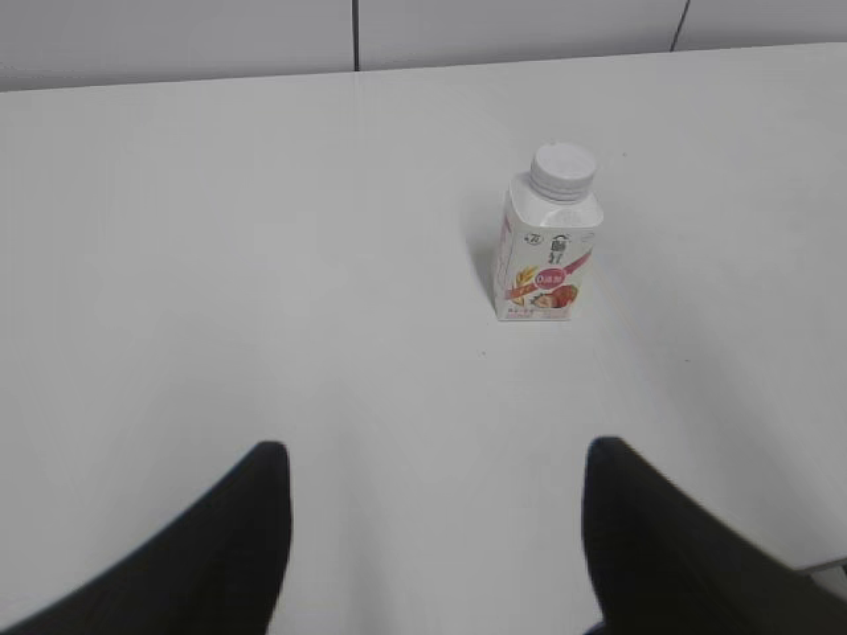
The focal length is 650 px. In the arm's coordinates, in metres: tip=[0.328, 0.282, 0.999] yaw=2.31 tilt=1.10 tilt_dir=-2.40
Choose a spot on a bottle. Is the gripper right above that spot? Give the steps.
Bottle: at (545, 244)
Going straight down, the gripper lands: below the picture
Error right in the picture ≈ 0.068 m
Error up in the picture ≈ 0.234 m
Picture right, in the arm's axes = (cos(yaw), sin(yaw)) = (cos(2.31), sin(2.31)) = (-0.674, 0.739)
Picture up, in the arm's axes = (-sin(yaw), cos(yaw)) = (-0.739, -0.674)
Move = error right · picture right + error up · picture up = 0.068 · (-0.674, 0.739) + 0.234 · (-0.739, -0.674) = (-0.219, -0.107) m
New position = tip + move = (0.328, 0.282) + (-0.219, -0.107) = (0.109, 0.175) m
Distance to move = √((-0.219)² + (-0.107)²) = 0.244 m
Lined up (within 0.02 m)? 0.244 ≥ 0.02, so no
